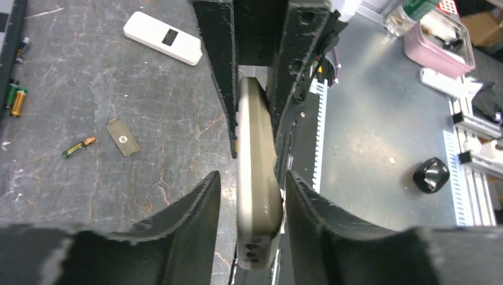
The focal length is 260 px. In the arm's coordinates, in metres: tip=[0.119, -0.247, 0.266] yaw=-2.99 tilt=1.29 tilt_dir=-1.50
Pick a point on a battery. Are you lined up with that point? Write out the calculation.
Battery: at (21, 93)
Where the gripper would land if lowered straight down: (252, 175)
Gap right in the image ≈ -0.262 m
Gap up in the image ≈ 0.158 m
Image right, in the arm's axes = (cos(yaw), sin(yaw)) = (cos(-2.99), sin(-2.99)) = (-0.989, -0.151)
Image up, in the arm's axes = (-sin(yaw), cos(yaw)) = (0.151, -0.989)
Move = gap right × image right + gap up × image up = -0.262 × (-0.989, -0.151) + 0.158 × (0.151, -0.989) = (0.283, -0.117) m
Goal = tip + move = (0.119, -0.247) + (0.283, -0.117) = (0.402, -0.364) m
Distance to move = √(0.283² + (-0.117)²) = 0.306 m
Lined up (within 0.02 m)? 0.306 ≥ 0.02, so no
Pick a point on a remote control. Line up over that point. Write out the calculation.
Remote control: at (150, 32)
Where the gripper would land if lowered straight down: (252, 175)
Gap right in the image ≈ -0.116 m
Gap up in the image ≈ 0.307 m
Image right, in the arm's axes = (cos(yaw), sin(yaw)) = (cos(-2.99), sin(-2.99)) = (-0.989, -0.151)
Image up, in the arm's axes = (-sin(yaw), cos(yaw)) = (0.151, -0.989)
Move = gap right × image right + gap up × image up = -0.116 × (-0.989, -0.151) + 0.307 × (0.151, -0.989) = (0.161, -0.286) m
Goal = tip + move = (0.119, -0.247) + (0.161, -0.286) = (0.280, -0.533) m
Distance to move = √(0.161² + (-0.286)²) = 0.328 m
Lined up already (within 0.02 m)? 0.328 ≥ 0.02, so no
